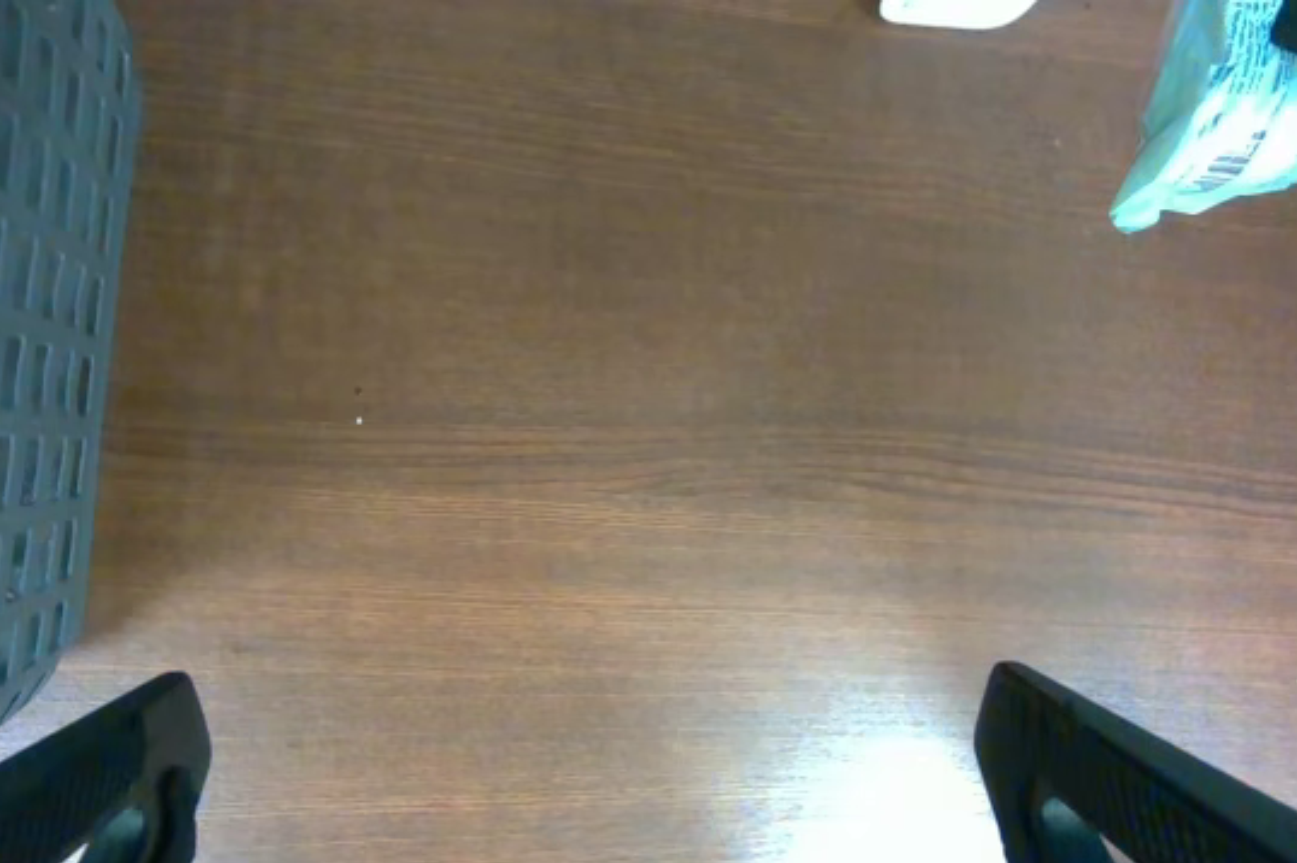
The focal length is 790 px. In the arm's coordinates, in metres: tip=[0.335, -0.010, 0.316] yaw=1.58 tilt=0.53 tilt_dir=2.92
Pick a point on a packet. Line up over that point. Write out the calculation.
Packet: at (1237, 121)
Where the gripper would land: (514, 532)
Error right in the image ≈ 0.219 m
Error up in the image ≈ 0.143 m
Image right, in the arm's axes = (cos(yaw), sin(yaw)) = (cos(1.58), sin(1.58)) = (-0.009, 1.000)
Image up, in the arm's axes = (-sin(yaw), cos(yaw)) = (-1.000, -0.009)
Move = error right × image right + error up × image up = 0.219 × (-0.009, 1.000) + 0.143 × (-1.000, -0.009) = (-0.145, 0.218) m
New position = tip + move = (0.335, -0.010) + (-0.145, 0.218) = (0.190, 0.208) m
Distance to move = √((-0.145)² + 0.218²) = 0.262 m
Already lined up (within 0.02 m)? 0.262 ≥ 0.02, so no
